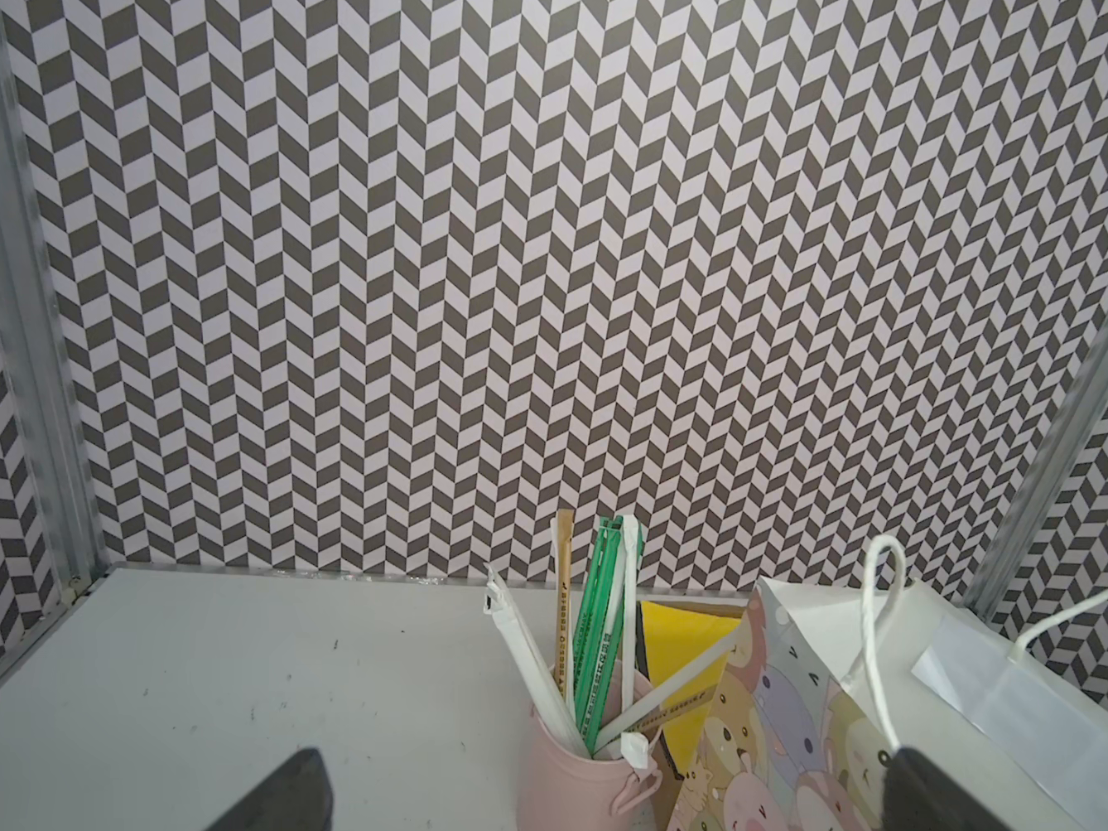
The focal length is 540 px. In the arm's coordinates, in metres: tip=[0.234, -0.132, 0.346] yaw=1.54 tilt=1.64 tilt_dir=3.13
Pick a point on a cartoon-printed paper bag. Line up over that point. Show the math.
Cartoon-printed paper bag: pixel (807, 746)
Going straight down, the gripper lands: below the picture
Offset right in the picture ≈ 0.119 m
Offset up in the picture ≈ 0.115 m
Picture right, in the arm's axes = (cos(yaw), sin(yaw)) = (cos(1.54), sin(1.54)) = (0.031, 1.000)
Picture up, in the arm's axes = (-sin(yaw), cos(yaw)) = (-1.000, 0.031)
Move = offset right * picture right + offset up * picture up = 0.119 * (0.031, 1.000) + 0.115 * (-1.000, 0.031) = (-0.111, 0.123) m
Goal = tip + move = (0.234, -0.132) + (-0.111, 0.123) = (0.123, -0.009) m
Length of the move = sqrt((-0.111)^2 + 0.123^2) = 0.166 m
Already lined up (within 0.02 m)? 0.166 >= 0.02, so no
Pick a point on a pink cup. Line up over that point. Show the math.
Pink cup: pixel (580, 798)
Going straight down, the gripper lands: below the picture
Offset right in the picture ≈ 0.044 m
Offset up in the picture ≈ 0.201 m
Picture right, in the arm's axes = (cos(yaw), sin(yaw)) = (cos(1.54), sin(1.54)) = (0.031, 1.000)
Picture up, in the arm's axes = (-sin(yaw), cos(yaw)) = (-1.000, 0.031)
Move = offset right * picture right + offset up * picture up = 0.044 * (0.031, 1.000) + 0.201 * (-1.000, 0.031) = (-0.200, 0.050) m
Goal = tip + move = (0.234, -0.132) + (-0.200, 0.050) = (0.034, -0.082) m
Length of the move = sqrt((-0.200)^2 + 0.050^2) = 0.206 m
Already lined up (within 0.02 m)? 0.206 >= 0.02, so no
